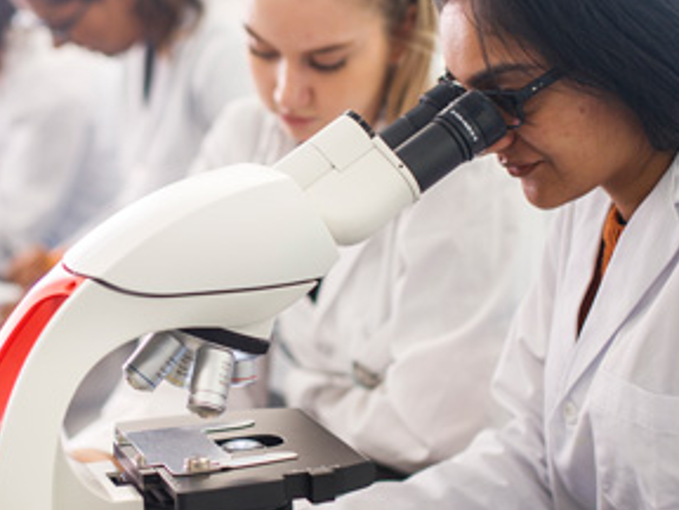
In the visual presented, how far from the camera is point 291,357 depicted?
2118 millimetres

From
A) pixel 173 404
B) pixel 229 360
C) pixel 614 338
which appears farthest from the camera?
pixel 173 404

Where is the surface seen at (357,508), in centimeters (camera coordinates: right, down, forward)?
(2, 23, 131)

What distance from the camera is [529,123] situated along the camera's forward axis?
1.21 meters

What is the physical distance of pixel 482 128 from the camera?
1.11 m

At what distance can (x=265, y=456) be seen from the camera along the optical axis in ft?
3.71

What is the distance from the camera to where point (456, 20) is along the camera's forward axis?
4.04 ft

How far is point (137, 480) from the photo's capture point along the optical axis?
1.09 metres

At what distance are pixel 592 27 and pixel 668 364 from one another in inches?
11.6

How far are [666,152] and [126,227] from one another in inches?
20.5

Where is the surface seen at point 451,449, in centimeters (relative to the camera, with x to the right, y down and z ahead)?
(13, 23, 167)

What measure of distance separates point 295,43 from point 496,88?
1.89ft

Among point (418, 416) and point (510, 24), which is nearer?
point (510, 24)

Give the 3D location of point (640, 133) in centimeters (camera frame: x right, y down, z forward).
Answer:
(26, -10, 125)

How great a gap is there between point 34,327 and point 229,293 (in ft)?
0.52

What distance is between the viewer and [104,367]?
2170 millimetres

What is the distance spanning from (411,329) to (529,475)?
0.39m

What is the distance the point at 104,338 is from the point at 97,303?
3cm

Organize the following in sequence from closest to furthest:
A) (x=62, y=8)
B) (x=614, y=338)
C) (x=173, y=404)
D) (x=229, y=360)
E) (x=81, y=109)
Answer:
1. (x=229, y=360)
2. (x=614, y=338)
3. (x=173, y=404)
4. (x=62, y=8)
5. (x=81, y=109)

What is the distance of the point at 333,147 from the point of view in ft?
3.43

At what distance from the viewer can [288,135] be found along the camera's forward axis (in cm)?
206

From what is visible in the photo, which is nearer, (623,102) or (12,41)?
(623,102)

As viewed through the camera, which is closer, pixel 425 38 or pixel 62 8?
pixel 425 38
